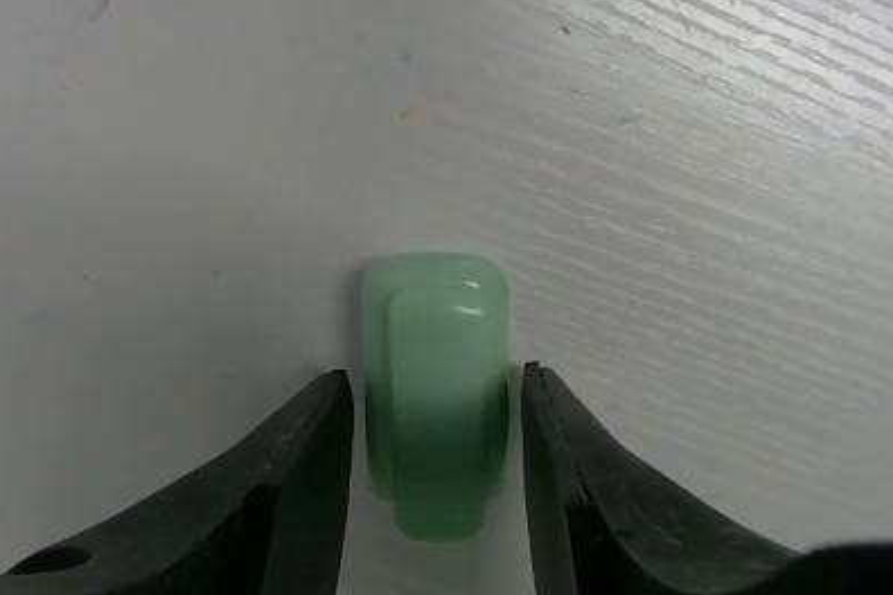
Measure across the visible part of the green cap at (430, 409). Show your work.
Real size ≈ 4.9 cm
Opposite edges: (430, 253), (430, 539)
Size in the image = 539 - 253 = 286 px
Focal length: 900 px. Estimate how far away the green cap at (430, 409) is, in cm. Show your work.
Distance = focal length * real size / size in the image = 900 * 4.9 / 286 = 15.4 cm
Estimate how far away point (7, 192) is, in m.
0.15
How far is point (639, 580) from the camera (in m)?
0.07
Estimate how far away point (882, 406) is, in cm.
16.0
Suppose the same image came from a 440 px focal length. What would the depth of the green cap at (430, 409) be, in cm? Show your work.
Distance = focal length * real size / size in the image = 440 * 4.9 / 286 = 7.5 cm
